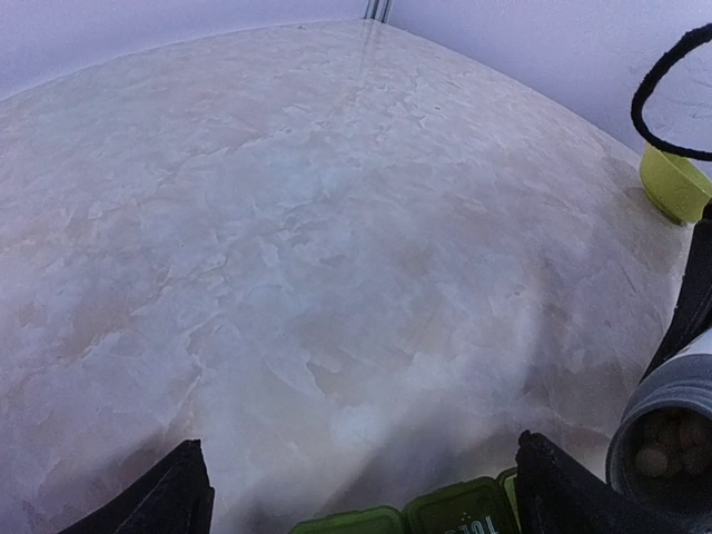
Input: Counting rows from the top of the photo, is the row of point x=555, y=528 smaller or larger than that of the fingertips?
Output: larger
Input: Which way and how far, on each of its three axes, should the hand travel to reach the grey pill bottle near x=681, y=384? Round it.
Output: right 0.08m, up 0.03m, back 0.01m
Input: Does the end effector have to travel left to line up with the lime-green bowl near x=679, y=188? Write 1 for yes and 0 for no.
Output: 0
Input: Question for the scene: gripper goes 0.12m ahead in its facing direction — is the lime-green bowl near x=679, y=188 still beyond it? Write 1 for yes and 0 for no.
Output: 1
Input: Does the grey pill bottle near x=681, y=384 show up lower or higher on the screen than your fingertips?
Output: higher
